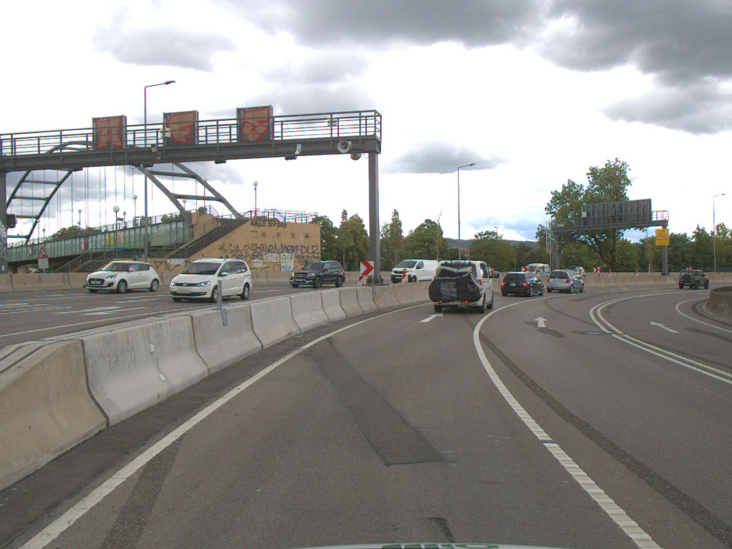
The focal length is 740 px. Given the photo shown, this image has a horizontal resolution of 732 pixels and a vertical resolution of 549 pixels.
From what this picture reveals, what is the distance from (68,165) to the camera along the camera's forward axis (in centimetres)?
3351

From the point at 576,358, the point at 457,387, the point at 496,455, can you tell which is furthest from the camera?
the point at 576,358

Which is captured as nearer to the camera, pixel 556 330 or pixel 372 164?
pixel 556 330

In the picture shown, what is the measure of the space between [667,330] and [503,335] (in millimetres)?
5824

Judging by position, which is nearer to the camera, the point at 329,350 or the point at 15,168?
the point at 329,350

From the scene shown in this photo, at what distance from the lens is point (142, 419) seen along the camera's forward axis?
304 inches

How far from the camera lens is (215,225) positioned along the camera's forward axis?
6224cm

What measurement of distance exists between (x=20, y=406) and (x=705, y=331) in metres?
19.4

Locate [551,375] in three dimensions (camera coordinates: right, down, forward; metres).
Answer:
(2.90, 1.50, 11.42)

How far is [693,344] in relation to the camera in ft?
55.5

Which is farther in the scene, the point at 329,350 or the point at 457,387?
the point at 329,350

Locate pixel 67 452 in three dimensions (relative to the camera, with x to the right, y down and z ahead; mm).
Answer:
(-2448, 1394, 6191)

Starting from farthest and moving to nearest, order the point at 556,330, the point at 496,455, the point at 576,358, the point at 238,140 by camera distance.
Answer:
the point at 238,140 > the point at 556,330 > the point at 576,358 > the point at 496,455

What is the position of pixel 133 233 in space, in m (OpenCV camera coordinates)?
(-24.21, -4.14, 78.34)

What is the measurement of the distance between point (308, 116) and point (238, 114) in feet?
12.2

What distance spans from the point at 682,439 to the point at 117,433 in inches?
211

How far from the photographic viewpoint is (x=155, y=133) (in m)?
32.2

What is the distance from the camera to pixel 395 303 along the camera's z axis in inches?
1162

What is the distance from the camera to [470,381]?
411 inches

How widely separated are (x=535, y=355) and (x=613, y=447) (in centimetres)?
731

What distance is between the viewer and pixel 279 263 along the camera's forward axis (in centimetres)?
5911

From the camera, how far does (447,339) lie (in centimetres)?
1688

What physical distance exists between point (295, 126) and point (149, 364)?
22.8 m
